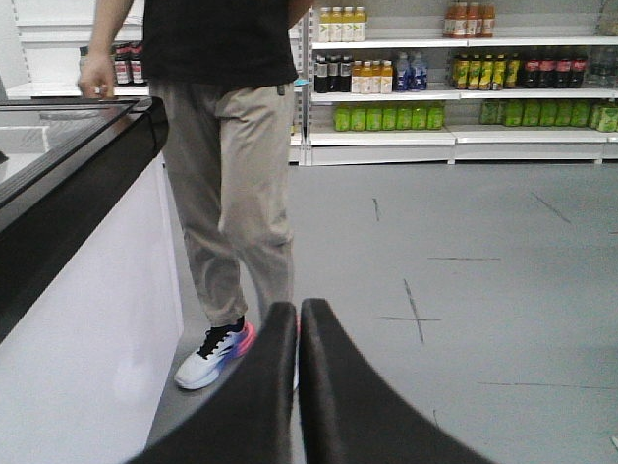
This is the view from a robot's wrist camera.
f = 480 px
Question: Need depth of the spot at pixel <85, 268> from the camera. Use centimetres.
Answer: Around 60.1 centimetres.

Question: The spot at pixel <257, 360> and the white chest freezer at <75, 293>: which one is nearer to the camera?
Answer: The spot at pixel <257, 360>.

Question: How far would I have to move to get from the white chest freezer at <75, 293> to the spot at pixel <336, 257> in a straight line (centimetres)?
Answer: Around 149.6 centimetres.

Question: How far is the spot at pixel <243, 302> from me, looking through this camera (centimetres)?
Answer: Around 137.7 centimetres.

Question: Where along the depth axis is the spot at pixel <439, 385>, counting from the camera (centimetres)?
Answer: Around 137.9 centimetres.

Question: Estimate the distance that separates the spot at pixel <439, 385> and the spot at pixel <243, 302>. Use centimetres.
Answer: Around 59.2 centimetres.

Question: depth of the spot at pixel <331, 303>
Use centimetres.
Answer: Around 172.9 centimetres.

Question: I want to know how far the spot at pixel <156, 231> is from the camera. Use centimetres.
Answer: Around 90.5 centimetres.

